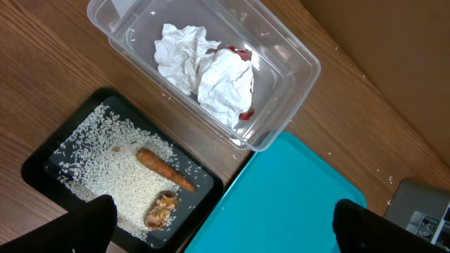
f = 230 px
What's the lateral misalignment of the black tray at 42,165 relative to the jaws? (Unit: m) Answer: 0.296 m left
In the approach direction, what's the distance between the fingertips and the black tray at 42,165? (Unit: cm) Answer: 22.8 cm
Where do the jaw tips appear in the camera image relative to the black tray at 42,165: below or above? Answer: below
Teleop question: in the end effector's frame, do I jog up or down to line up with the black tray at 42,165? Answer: down
